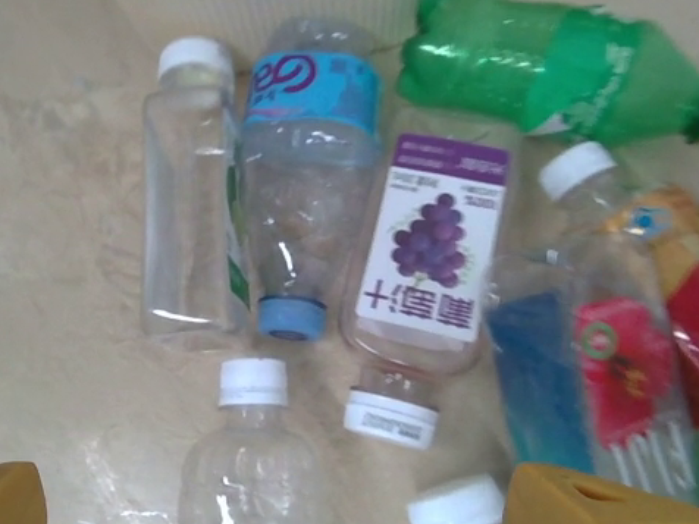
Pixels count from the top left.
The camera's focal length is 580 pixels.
**Question:** Estimate how far from the lens the green plastic bottle is. Report lengths in metres. Format: JSON
**Answer:** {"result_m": 0.261}

**Question:** I'd like to know the width of the white cap seen at x=585, y=160. Report lengths in metres. Format: JSON
**Answer:** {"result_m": 0.016}

**Question:** Where along the depth axis is the white cap seen at x=585, y=160, counting from the camera? Report lengths in metres. Format: JSON
**Answer:** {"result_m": 0.260}

